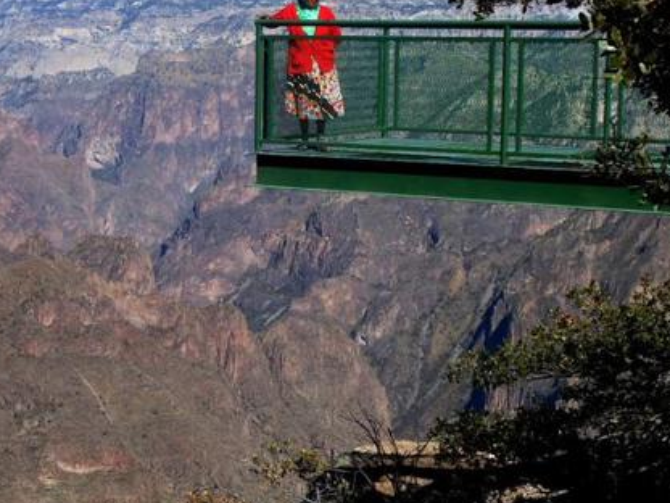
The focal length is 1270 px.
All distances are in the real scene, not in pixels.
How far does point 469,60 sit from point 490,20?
48cm

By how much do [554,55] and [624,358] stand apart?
5227 mm

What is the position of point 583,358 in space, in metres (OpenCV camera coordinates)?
(3.33, 1.43, 17.15)

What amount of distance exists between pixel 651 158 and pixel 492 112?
9.82 ft

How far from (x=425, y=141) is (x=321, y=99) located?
4.26 feet

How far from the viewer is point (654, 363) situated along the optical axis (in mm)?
16453

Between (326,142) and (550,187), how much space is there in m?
2.73

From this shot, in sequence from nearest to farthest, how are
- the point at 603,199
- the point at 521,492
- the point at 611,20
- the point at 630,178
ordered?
the point at 611,20 → the point at 630,178 → the point at 603,199 → the point at 521,492

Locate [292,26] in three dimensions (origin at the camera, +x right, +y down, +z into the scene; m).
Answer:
(-0.48, -2.52, 14.13)

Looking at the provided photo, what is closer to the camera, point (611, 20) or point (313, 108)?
point (611, 20)

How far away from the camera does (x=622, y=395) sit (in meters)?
16.3

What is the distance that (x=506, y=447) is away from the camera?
55.9ft

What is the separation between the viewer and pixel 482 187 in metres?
13.6

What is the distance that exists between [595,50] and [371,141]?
3.21 metres

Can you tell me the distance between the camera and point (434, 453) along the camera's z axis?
21.7 metres

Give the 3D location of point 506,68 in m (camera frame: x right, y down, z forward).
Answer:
(1.78, -1.90, 13.13)

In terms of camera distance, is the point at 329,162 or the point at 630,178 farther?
the point at 329,162

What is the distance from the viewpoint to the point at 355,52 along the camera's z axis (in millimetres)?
14458

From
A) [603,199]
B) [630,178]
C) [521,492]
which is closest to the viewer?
[630,178]

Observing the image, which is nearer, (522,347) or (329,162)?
(329,162)

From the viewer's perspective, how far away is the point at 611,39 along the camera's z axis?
22.0 ft

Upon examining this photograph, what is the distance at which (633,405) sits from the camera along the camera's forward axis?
15749 millimetres

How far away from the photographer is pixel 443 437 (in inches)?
730
